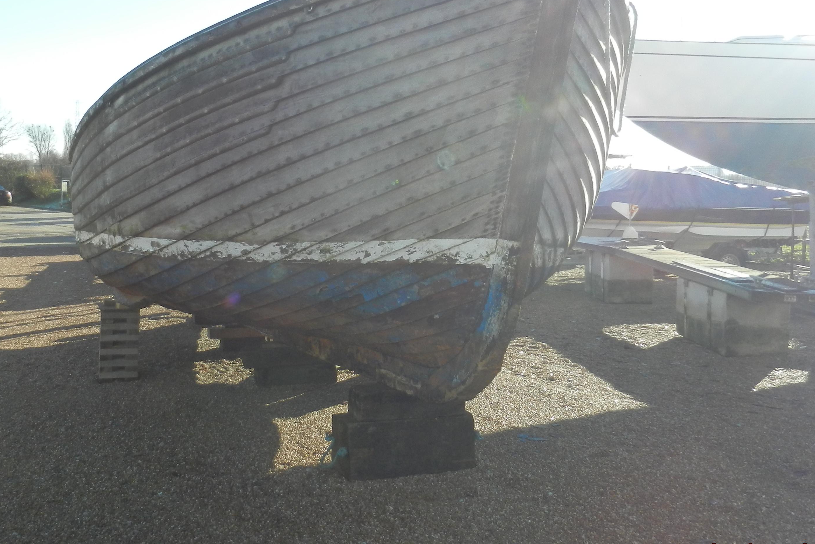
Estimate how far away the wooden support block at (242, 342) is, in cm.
481.6
